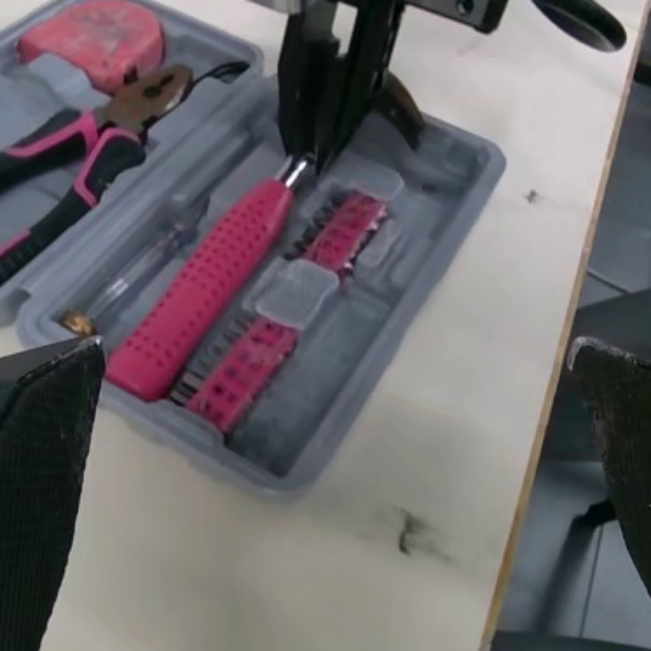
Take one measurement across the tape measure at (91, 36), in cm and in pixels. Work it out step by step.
True size ≈ 6.3 cm
Edge pixels: (45, 19), (162, 64)
Size in the image = √((162 − 45)² + (64 − 19)²) = 125 px
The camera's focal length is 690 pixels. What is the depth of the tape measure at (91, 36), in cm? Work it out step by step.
Depth = focal length × true size ÷ size in the image = 690 × 6.3 ÷ 125 = 34.8 cm
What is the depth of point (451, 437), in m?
0.244
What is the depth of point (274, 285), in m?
0.259
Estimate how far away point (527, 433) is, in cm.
24.8
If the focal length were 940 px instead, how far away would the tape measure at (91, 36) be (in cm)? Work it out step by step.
Depth = focal length × true size ÷ size in the image = 940 × 6.3 ÷ 125 = 47.4 cm
